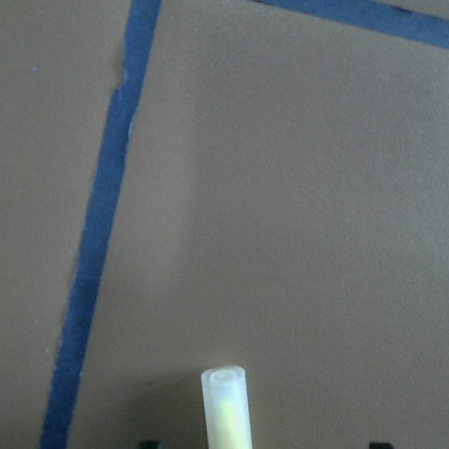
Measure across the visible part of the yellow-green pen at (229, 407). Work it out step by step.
Real size ≈ 1.6 cm
Opposite edges: (204, 410), (248, 406)
Apparent size = √((248 − 204)² + (410 − 406)²) = 44 px
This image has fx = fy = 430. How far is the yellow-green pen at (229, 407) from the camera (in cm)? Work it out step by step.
Distance from the camera = focal length × real size ÷ apparent size = 430 × 1.6 ÷ 44 = 15.6 cm
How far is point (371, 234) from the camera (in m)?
0.160
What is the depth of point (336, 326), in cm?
16.2
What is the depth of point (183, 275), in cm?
15.8
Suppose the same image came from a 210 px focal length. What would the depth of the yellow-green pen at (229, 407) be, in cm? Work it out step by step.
Distance from the camera = focal length × real size ÷ apparent size = 210 × 1.6 ÷ 44 = 7.6 cm
